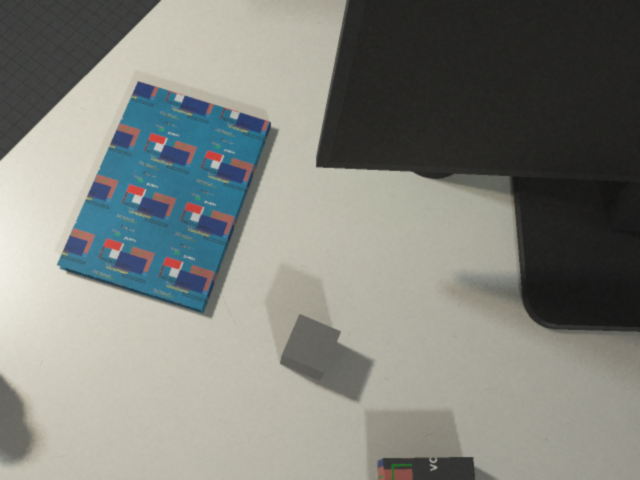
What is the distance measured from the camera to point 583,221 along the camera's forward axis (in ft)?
2.303

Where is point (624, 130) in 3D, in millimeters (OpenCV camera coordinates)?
(196, -71, 505)

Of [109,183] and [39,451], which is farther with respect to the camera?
[109,183]

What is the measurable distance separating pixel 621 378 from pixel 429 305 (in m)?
0.173

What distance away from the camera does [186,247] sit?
2.161 ft

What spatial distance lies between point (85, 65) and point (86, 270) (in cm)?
94.8

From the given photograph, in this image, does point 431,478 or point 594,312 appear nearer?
point 431,478

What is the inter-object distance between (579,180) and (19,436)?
0.524 metres

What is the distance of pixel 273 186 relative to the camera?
0.697m

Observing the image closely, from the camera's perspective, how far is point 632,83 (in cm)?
45.2

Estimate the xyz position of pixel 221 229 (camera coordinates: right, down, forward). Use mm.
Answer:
(-84, -9, 667)

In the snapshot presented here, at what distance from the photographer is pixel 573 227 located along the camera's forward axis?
2.293ft

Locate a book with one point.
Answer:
(166, 197)

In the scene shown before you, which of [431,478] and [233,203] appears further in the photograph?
[233,203]

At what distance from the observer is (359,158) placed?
1.793ft

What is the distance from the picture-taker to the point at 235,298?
0.659m

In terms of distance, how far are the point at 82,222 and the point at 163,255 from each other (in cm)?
7.4

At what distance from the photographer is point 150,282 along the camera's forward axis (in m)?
0.646
